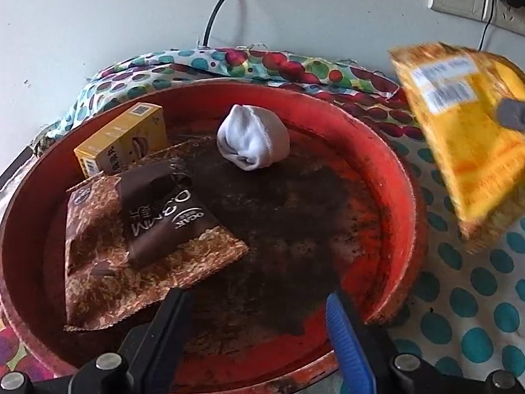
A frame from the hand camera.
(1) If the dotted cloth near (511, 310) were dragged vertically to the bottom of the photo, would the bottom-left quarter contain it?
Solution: No
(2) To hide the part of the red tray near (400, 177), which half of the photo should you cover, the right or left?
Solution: Right
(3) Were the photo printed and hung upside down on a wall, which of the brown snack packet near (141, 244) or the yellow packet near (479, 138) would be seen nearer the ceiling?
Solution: The brown snack packet
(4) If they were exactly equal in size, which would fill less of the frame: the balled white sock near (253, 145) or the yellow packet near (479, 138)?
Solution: The balled white sock
